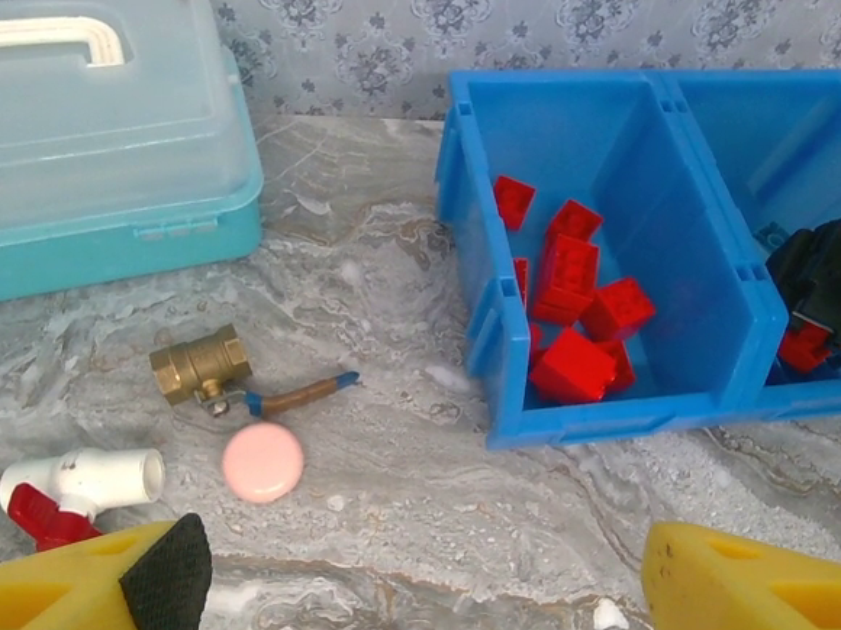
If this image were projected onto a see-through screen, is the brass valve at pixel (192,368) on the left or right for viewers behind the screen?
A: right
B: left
A
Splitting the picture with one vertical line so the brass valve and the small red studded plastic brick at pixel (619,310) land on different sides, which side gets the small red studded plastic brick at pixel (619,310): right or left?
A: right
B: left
A
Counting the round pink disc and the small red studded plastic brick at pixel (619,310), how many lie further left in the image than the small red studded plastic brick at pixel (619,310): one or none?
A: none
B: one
B
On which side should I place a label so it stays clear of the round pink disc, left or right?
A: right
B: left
A
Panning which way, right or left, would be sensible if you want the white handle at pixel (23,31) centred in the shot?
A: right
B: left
B
